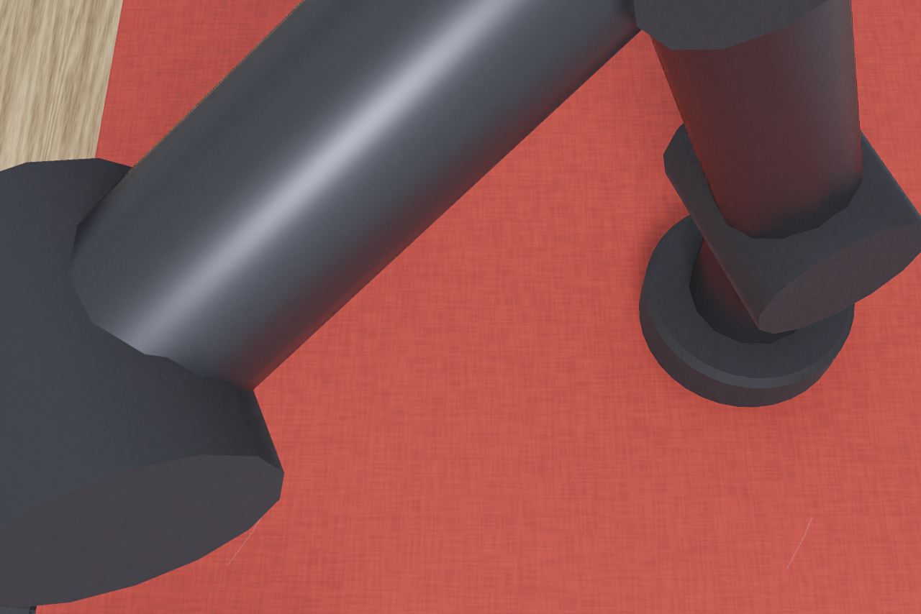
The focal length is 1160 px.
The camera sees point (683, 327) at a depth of 608 millimeters.
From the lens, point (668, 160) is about 545 millimeters away.
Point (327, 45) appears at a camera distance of 276 millimeters.
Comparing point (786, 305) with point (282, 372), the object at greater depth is point (282, 372).
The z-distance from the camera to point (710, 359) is 600 millimeters.
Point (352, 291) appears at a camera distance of 308 millimeters.
